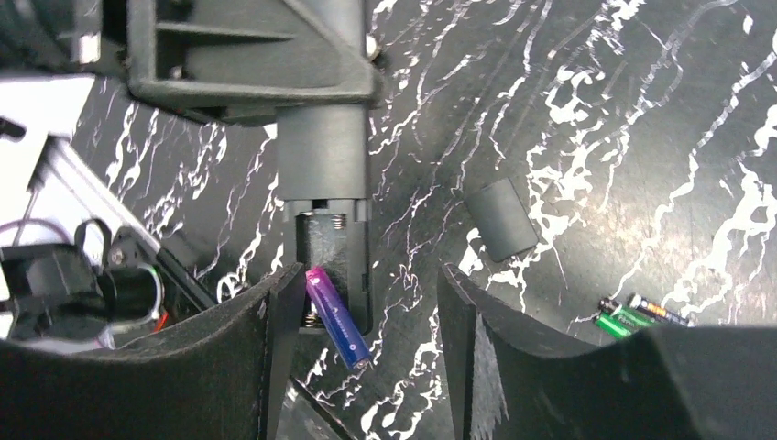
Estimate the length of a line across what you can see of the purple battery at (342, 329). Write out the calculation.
Real span: about 4.2 cm
Edges: (309, 270), (362, 366)
Span in the image = sqrt((362 - 309)^2 + (366 - 270)^2) = 110 px
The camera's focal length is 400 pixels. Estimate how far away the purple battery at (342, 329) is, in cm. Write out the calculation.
Depth = focal length * real span / span in the image = 400 * 4.2 / 110 = 15.3 cm
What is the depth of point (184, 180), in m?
0.457
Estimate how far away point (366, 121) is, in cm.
15.6
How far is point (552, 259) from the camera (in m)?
0.289
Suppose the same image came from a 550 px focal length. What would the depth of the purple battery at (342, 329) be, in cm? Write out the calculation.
Depth = focal length * real span / span in the image = 550 * 4.2 / 110 = 21.0 cm
